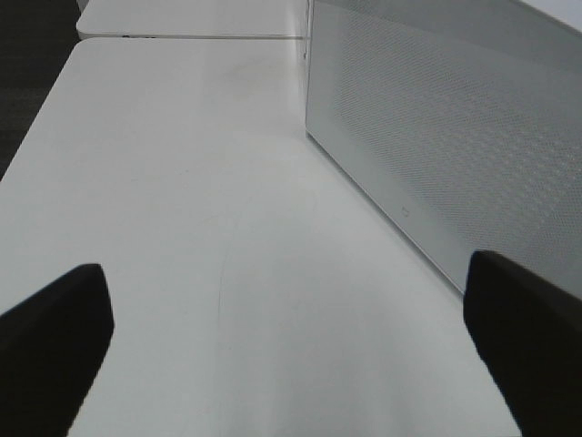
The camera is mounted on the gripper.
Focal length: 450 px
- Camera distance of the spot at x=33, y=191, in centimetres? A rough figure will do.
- 48cm.
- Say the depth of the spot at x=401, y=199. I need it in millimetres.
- 423mm.
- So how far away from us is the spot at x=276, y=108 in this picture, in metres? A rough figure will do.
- 0.58m.
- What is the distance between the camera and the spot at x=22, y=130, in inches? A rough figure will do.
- 63in.
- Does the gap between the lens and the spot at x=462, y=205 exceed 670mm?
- No.
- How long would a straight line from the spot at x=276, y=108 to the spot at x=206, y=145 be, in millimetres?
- 109mm.
